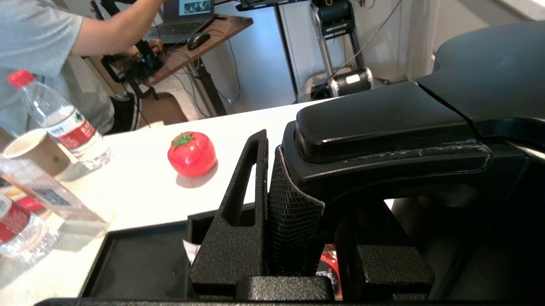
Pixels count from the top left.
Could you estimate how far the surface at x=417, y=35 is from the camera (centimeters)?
The camera is 126.5 cm from the surface at x=417, y=35.
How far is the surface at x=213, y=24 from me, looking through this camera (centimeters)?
I'd say 117.6 cm.
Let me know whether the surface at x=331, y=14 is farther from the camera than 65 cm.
Yes.
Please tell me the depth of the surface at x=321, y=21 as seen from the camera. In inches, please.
About 45.4 in.
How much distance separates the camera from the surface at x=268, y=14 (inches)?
The depth is 57.8 in.
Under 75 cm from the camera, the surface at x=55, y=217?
Yes.
